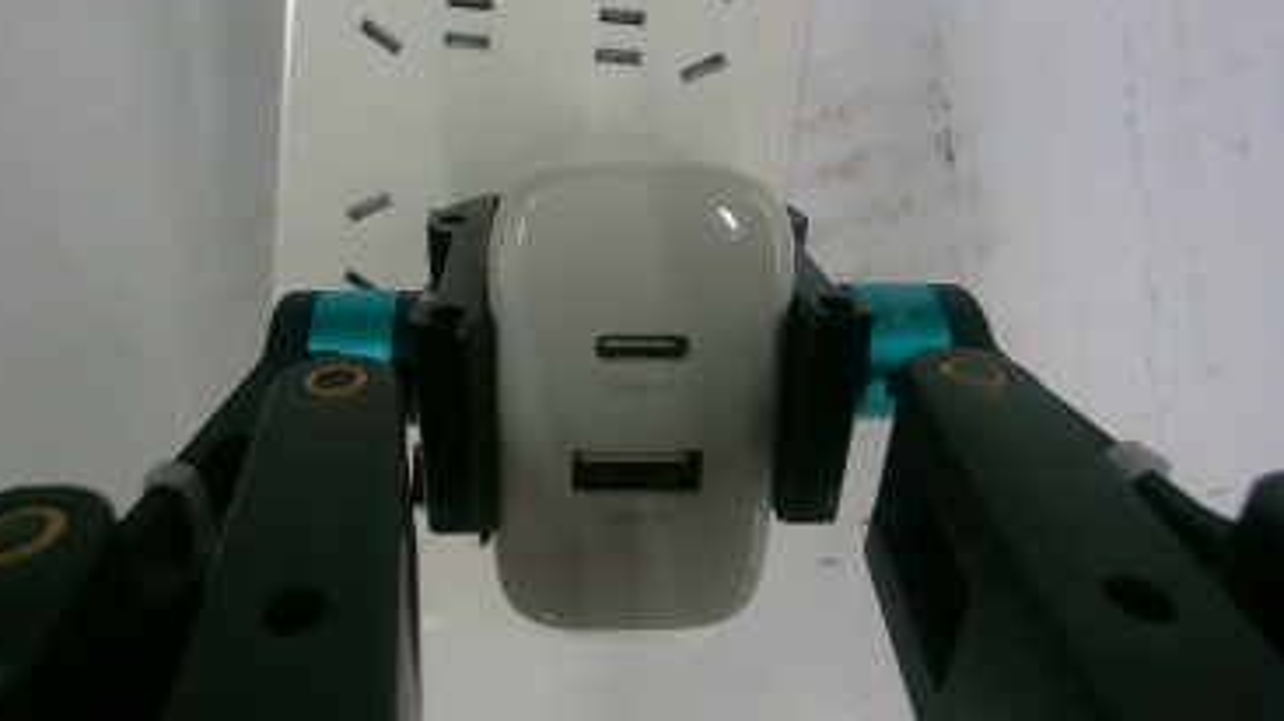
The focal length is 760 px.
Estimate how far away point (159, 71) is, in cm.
15.6
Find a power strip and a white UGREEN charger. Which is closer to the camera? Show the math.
Power strip: pixel (526, 12), depth ≈ 12.5 cm
White UGREEN charger: pixel (638, 250), depth ≈ 8.6 cm
Depths: 8.6 < 12.5
Closer to the camera: white UGREEN charger
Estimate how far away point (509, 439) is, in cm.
9.1
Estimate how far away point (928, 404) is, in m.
0.07
